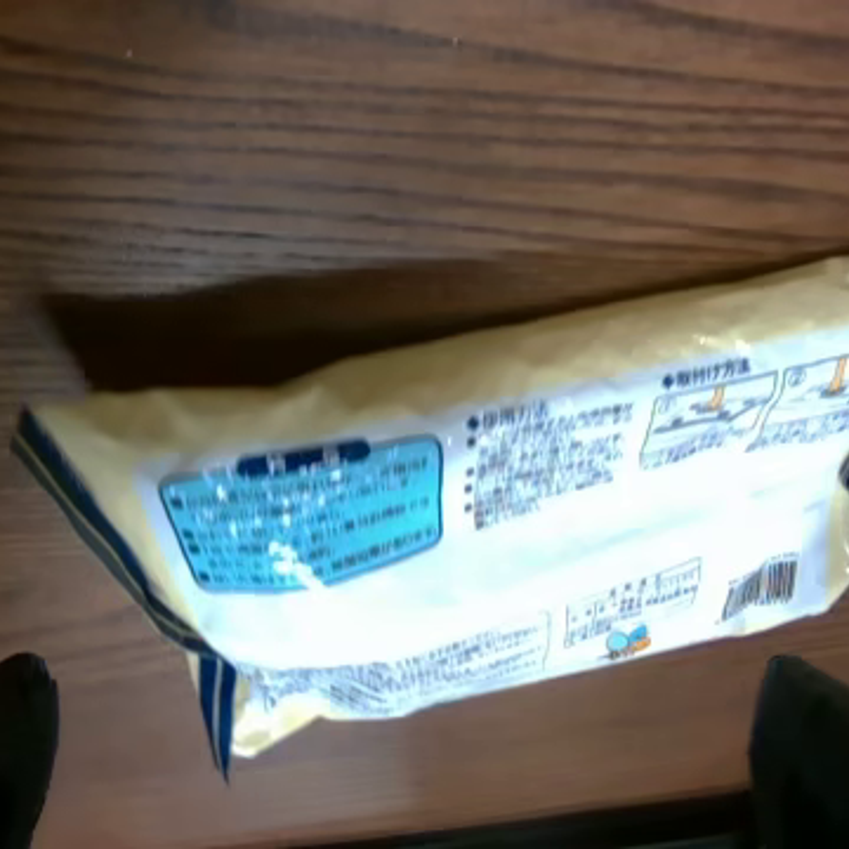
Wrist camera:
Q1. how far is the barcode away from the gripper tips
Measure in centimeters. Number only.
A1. 19.3

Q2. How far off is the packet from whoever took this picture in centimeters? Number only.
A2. 18.2

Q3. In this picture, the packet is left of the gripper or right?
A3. right

